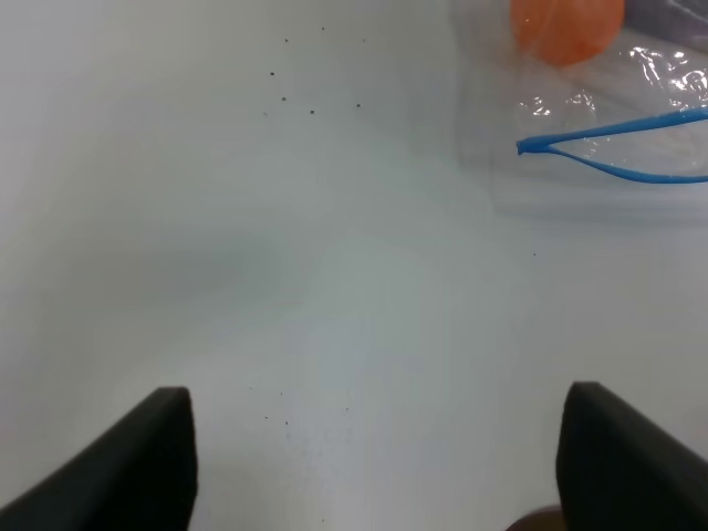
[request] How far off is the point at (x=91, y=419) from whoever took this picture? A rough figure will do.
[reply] 356 millimetres
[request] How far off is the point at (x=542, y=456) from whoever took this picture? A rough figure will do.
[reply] 359 millimetres
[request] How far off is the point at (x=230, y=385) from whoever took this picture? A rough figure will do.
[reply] 371 millimetres
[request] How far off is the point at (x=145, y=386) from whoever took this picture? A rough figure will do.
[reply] 368 millimetres
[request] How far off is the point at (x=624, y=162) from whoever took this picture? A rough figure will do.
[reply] 476 millimetres
